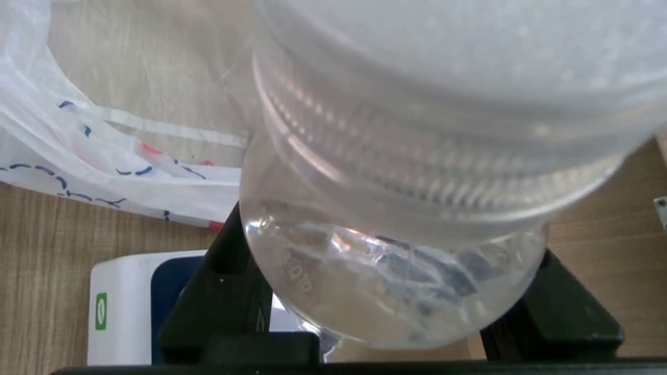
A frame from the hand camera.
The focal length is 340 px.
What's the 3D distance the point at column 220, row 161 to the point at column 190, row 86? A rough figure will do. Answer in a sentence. They're about 7 cm apart.
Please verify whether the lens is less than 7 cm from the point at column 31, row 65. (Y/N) N
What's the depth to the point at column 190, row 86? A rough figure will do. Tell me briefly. 28 cm, roughly.
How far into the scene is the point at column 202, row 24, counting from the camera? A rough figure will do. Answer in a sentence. It's roughly 29 cm from the lens.
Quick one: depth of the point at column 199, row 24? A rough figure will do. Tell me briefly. Estimated at 29 cm.
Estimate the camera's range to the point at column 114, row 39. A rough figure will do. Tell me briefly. Maybe 24 cm.
